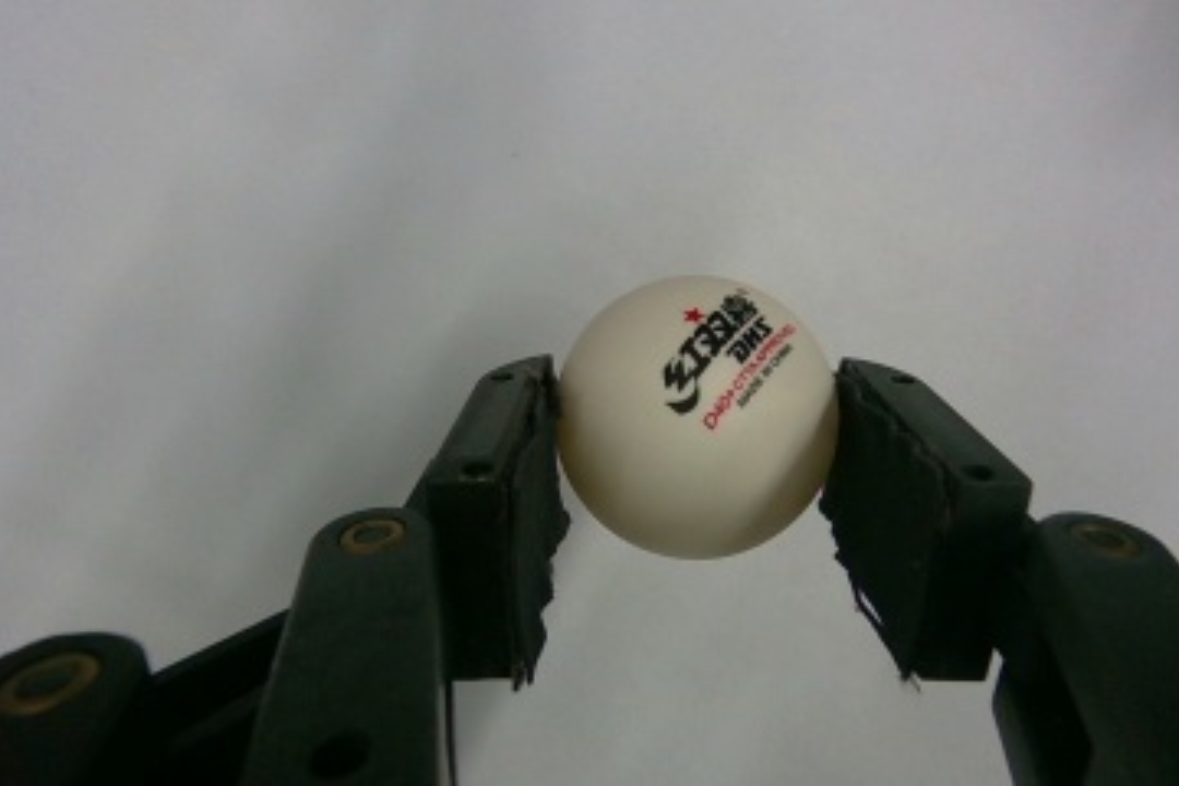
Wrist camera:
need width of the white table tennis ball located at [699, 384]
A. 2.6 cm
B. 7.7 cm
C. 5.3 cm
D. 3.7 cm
D
